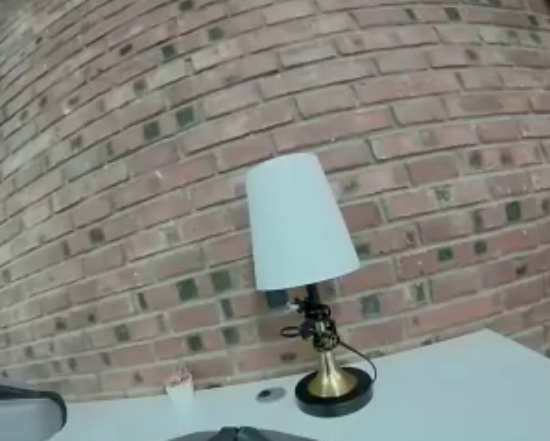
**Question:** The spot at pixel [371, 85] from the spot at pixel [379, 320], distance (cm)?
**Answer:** 47 centimeters

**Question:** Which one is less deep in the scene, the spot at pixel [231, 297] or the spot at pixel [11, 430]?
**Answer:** the spot at pixel [11, 430]

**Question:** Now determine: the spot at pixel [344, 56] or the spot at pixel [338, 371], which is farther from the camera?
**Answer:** the spot at pixel [344, 56]

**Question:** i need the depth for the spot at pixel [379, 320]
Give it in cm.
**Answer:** 53 centimeters

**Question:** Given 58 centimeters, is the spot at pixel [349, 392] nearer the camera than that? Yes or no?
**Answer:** yes

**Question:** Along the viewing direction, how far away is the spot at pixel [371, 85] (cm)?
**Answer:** 57 centimeters

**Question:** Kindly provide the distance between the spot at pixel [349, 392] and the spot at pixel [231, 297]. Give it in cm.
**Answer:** 29 centimeters

